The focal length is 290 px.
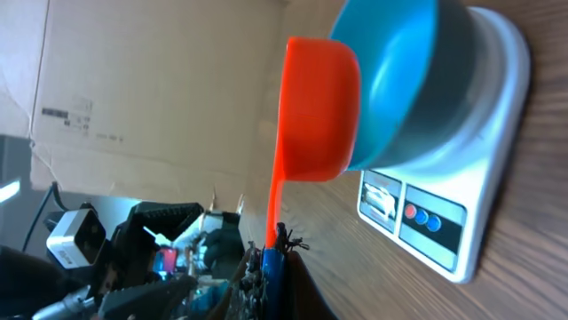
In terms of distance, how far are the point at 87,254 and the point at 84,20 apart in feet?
2.671

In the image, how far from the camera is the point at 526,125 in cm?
20.5

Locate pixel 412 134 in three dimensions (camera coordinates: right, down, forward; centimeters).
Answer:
(8.5, -1.5, 18.7)

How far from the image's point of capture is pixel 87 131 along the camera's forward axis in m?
0.929

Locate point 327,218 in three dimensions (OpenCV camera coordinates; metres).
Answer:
(0.073, 0.094, 0.454)

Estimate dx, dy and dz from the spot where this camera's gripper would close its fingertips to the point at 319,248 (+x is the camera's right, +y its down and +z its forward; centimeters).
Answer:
(6.0, 10.9, 36.7)

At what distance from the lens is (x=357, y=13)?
27.5cm

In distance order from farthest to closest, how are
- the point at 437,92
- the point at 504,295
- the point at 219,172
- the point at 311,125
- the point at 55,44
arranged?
1. the point at 219,172
2. the point at 55,44
3. the point at 504,295
4. the point at 437,92
5. the point at 311,125

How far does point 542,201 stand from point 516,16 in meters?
0.146

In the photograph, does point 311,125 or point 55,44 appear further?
point 55,44

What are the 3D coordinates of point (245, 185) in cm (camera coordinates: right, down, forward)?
(-13.1, 9.7, 104.9)

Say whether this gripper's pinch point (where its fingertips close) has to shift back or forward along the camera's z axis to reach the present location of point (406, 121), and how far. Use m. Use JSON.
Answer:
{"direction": "forward", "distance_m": 0.080}

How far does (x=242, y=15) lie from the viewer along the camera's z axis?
2.967 feet

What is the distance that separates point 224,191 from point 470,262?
0.969 meters

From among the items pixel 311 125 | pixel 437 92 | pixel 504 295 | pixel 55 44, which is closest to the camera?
pixel 311 125

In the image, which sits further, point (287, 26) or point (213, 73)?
point (213, 73)

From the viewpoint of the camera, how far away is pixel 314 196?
1.662 ft

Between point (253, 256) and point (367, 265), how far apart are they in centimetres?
30.4

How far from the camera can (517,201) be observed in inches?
7.99

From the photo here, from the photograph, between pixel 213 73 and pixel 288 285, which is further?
pixel 213 73

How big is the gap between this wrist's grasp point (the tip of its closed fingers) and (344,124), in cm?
5.2

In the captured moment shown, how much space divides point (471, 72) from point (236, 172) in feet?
3.156

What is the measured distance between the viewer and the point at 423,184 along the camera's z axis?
257mm

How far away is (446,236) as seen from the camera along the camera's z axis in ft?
0.756

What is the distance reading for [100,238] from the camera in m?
0.296

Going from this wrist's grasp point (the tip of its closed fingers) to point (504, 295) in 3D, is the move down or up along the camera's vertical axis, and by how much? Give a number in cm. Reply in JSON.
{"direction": "down", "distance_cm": 6.1}

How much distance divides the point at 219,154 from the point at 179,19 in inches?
17.82
